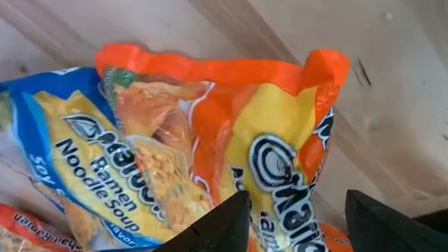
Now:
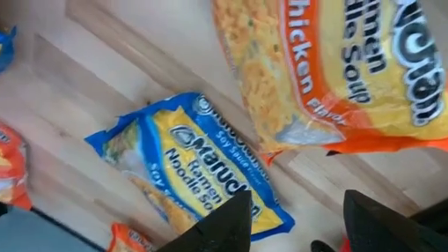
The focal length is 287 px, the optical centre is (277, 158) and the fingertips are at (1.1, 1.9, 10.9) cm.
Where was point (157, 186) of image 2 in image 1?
[44, 182]
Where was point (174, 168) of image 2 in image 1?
[70, 166]
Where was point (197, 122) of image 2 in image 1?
[105, 112]
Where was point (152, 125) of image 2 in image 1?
[34, 106]
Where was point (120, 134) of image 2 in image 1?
out of view
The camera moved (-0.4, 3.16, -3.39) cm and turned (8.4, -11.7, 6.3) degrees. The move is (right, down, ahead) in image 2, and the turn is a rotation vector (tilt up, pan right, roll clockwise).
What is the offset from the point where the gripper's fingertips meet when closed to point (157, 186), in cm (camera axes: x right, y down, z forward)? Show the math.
Match in image 1: (44, 182)
Lens distortion: small
Corrected for the turn = (44, 182) rotated by (-8.4, 11.7, -6.3) degrees = (129, 240)
Shift in y = 240 - 186 = 54 px
Pixels from centre = 240 - 158 = 82 px
Depth = (focal length * move down - pixels from centre * move ahead) / shift = (287 * 3.16 - 82 * (-3.39)) / 54 = (906.92 - (-277.98)) / 54 = 1184.9 / 54 = 21.9 cm
Right of the camera = (x - centre x) * depth / focal length = (157 - 277) * 21.9 / 287 = -9.2 cm
Down from the camera = (y - centre y) * depth / focal length = (186 - 158) * 21.9 / 287 = 2.1 cm
Offset = (right, down, depth) - fingertips = (-9.2, 2.1, 21.9) - (1.1, 1.9, 10.9) = (-10.3, 0.2, 11.0) cm
Between the fingers? no
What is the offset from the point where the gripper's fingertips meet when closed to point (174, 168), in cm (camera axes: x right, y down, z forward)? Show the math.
Match in image 1: (70, 166)
Lens distortion: small
Corrected for the turn = (70, 166) rotated by (-8.4, 11.7, -6.3) degrees = (150, 223)
Shift in y = 223 - 168 = 55 px
Pixels from centre = 223 - 158 = 65 px
Depth = (focal length * move down - pixels from centre * move ahead) / shift = (287 * 3.16 - 65 * (-3.39)) / 55 = (906.92 - (-220.35)) / 55 = 1127.27 / 55 = 20.5 cm
Right of the camera = (x - centre x) * depth / focal length = (174 - 277) * 20.5 / 287 = -7.4 cm
Down from the camera = (y - centre y) * depth / focal length = (168 - 158) * 20.5 / 287 = 0.7 cm
Offset = (right, down, depth) - fingertips = (-7.4, 0.7, 20.5) - (1.1, 1.9, 10.9) = (-8.5, -1.2, 9.6) cm
Between the fingers? no
